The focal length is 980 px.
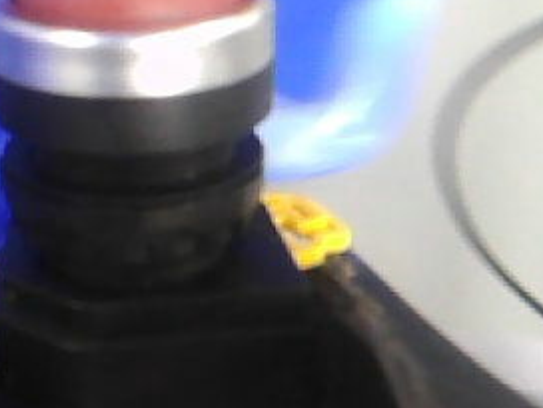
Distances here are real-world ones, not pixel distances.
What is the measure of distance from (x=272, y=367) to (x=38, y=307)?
2.4cm

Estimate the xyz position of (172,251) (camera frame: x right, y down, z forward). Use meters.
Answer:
(-0.010, 0.005, 0.098)

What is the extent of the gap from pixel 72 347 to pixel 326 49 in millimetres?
148

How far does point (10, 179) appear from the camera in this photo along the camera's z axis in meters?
0.098

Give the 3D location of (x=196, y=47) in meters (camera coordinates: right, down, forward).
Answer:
(-0.007, -0.014, 0.090)

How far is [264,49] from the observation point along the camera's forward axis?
9.8 cm

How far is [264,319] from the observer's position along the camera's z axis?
100 mm

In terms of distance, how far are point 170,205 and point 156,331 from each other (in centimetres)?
1.3

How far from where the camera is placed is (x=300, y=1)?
0.257m

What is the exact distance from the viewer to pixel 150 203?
95 millimetres

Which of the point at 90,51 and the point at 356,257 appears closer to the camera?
the point at 90,51

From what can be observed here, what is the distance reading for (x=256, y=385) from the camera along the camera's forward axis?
102 millimetres

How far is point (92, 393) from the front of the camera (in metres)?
0.096

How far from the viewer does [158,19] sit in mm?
89

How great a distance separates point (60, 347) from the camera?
0.310 ft

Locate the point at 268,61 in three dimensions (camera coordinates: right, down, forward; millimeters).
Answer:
(0, -14, 100)

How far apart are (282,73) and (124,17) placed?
0.157 metres

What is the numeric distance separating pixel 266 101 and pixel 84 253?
0.080 ft

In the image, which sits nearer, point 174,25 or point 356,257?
point 174,25
